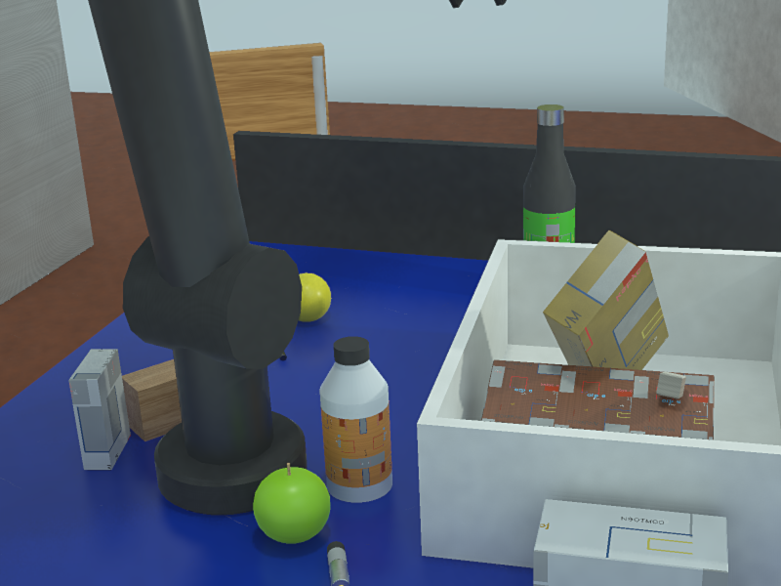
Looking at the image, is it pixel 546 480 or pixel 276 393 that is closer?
pixel 546 480

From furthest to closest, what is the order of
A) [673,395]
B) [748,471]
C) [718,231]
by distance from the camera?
[718,231], [673,395], [748,471]

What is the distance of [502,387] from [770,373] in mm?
334

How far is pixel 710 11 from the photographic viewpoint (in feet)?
17.615

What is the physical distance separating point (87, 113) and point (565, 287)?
17.393ft

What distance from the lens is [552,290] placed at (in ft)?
3.991

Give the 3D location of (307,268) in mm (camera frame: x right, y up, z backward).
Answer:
(-109, 33, -1495)

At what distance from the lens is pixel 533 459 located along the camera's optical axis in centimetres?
85.3

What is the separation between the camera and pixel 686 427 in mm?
941

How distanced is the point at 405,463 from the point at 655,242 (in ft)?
2.034

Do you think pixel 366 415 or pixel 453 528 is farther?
pixel 366 415

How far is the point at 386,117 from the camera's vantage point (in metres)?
5.582

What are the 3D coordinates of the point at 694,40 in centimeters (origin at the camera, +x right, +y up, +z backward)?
(147.6, 122.5, -555.6)

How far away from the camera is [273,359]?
96.1 cm

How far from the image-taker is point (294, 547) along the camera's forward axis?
0.930 m

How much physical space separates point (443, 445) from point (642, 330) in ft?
0.946

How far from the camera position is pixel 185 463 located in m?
0.990
